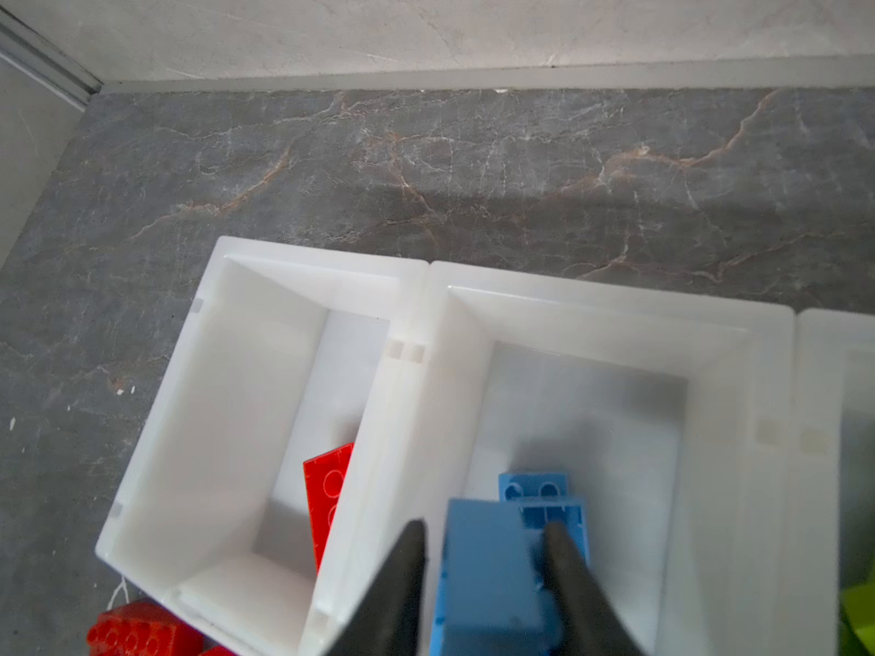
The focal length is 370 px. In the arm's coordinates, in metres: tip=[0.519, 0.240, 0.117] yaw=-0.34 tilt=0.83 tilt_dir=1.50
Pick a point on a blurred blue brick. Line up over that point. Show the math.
Blurred blue brick: pixel (489, 562)
Spot straight below the gripper: (481, 538)
Gap right in the picture ~ 0.007 m
Gap up in the picture ~ -0.002 m
Picture right, in the arm's axes = (cos(yaw), sin(yaw)) = (cos(-0.34), sin(-0.34)) = (0.943, -0.333)
Picture up, in the arm's axes = (-sin(yaw), cos(yaw)) = (0.333, 0.943)
Move = gap right * picture right + gap up * picture up = 0.007 * (0.943, -0.333) + (-0.002) * (0.333, 0.943) = (0.006, -0.004) m
Goal = tip + move = (0.519, 0.240) + (0.006, -0.004) = (0.525, 0.236) m
Length of the move = sqrt(0.006**2 + (-0.004)**2) = 0.007 m
Lined up before the move (within 0.02 m)? 0.007 < 0.02, so yes
